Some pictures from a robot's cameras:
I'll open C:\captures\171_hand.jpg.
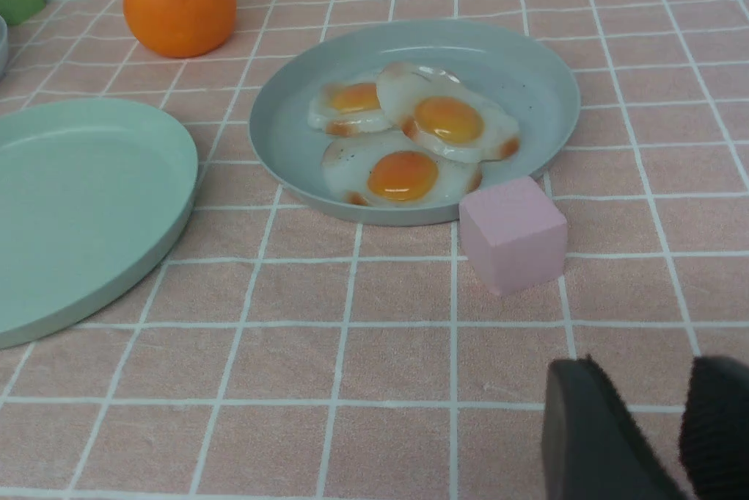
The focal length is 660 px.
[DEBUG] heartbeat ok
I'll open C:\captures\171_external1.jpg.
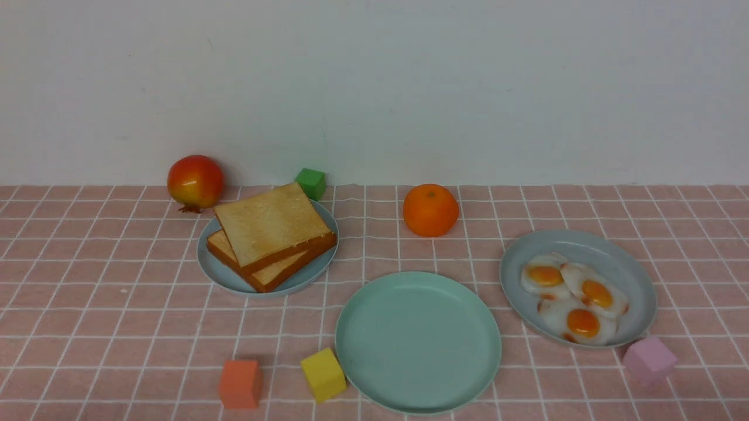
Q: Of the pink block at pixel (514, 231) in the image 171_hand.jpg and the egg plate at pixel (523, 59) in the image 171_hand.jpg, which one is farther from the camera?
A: The egg plate.
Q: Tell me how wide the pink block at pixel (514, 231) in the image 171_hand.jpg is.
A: 4.8 cm.
